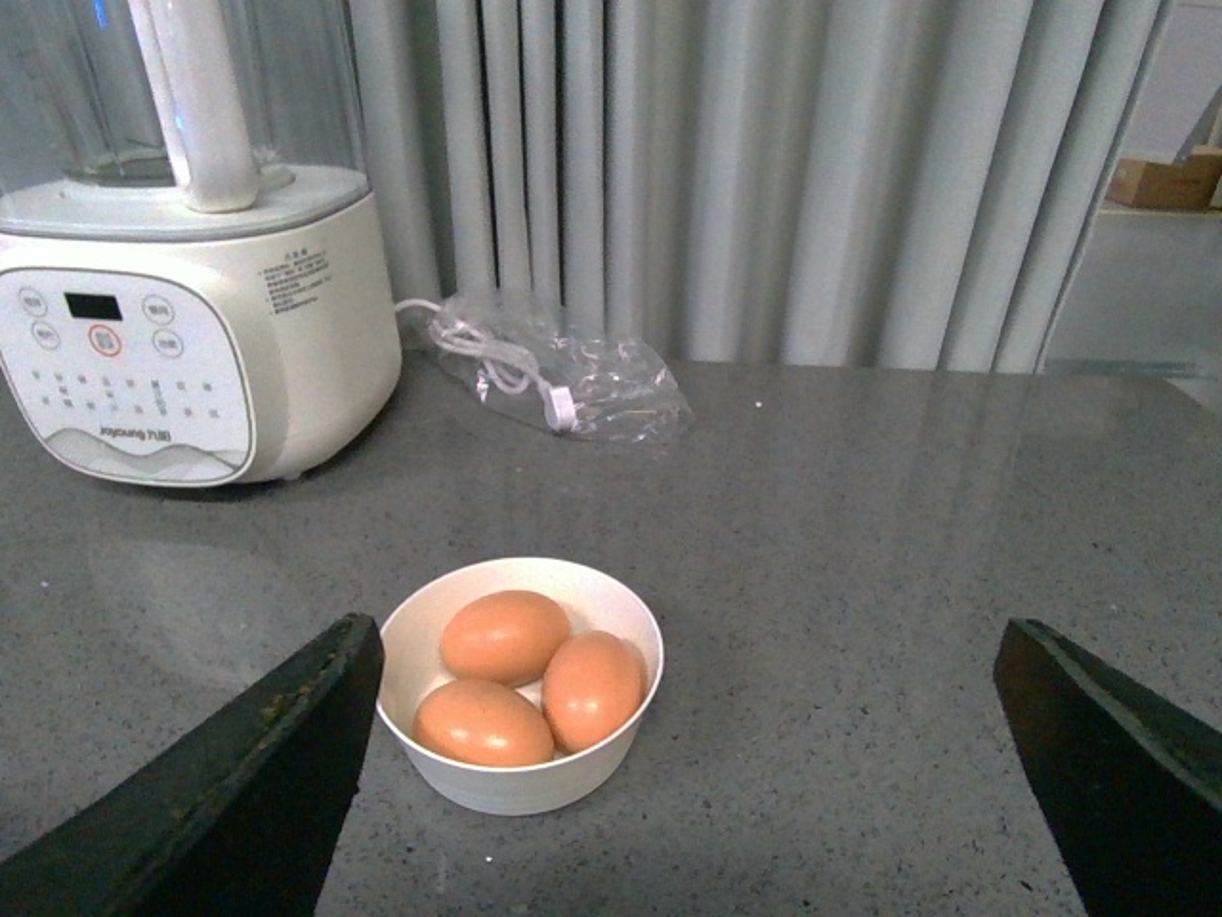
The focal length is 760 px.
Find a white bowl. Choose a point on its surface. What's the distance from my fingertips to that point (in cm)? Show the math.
Where the fingertips would meet: pixel (671, 638), depth ~ 10.0 cm
White bowl: pixel (596, 600), depth ~ 35.5 cm
Ahead = object depth - fingertip depth = 35.5 - 10.0 = 25.5 cm
Right of the fingertips ~ -1.5 cm
Down from the fingertips ~ 3.9 cm
Straight-line distance = sqrt(ahead**2 + right**2 + down**2) = sqrt(25.5**2 + (-1.5)**2 + 3.9**2) = 25.8 cm
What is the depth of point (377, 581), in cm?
42.4
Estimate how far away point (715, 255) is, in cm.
67.2
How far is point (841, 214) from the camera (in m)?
0.638
